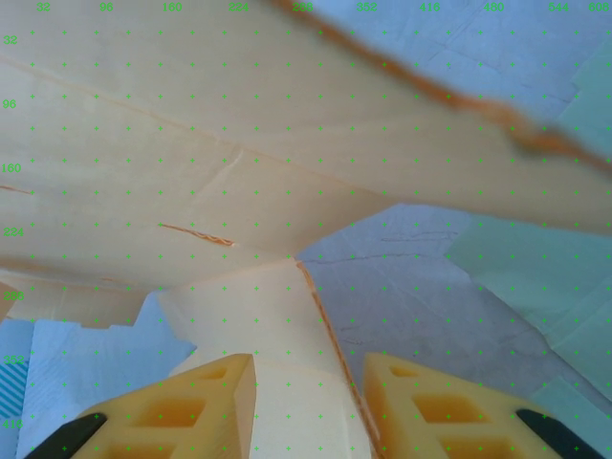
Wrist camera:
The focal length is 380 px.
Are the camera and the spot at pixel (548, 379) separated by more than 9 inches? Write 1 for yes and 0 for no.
0

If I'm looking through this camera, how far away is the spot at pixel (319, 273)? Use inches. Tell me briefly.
Roughly 7 inches from the viewpoint.

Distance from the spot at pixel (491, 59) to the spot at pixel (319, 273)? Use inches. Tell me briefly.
Somewhere around 4 inches.

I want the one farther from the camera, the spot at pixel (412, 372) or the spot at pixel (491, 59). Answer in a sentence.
My answer is the spot at pixel (491, 59).

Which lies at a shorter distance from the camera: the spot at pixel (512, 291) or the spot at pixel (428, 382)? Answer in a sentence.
That's the spot at pixel (428, 382).

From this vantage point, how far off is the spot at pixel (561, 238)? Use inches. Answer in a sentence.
The spot at pixel (561, 238) sits about 5 inches away.

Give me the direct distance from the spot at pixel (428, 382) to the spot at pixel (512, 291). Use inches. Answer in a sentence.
They're about 3 inches apart.

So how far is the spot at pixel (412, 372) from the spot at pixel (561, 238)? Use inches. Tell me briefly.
Close to 3 inches.

